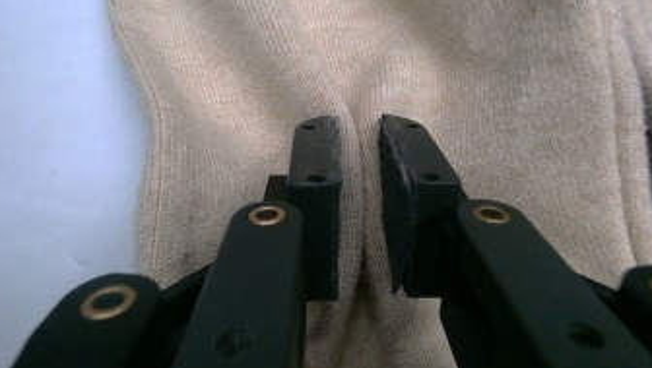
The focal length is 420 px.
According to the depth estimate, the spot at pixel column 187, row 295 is 7.1 cm from the camera.
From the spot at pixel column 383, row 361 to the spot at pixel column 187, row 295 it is 4.4 cm.
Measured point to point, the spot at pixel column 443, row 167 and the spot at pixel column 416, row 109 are 3.3 cm apart.
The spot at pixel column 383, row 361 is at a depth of 8.9 cm.
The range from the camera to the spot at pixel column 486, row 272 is 6.4 cm.
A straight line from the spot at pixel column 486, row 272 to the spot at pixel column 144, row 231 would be 7.4 cm long.
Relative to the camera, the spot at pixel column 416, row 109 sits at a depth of 11.3 cm.
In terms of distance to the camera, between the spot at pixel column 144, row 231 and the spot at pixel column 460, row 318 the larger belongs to the spot at pixel column 144, row 231.
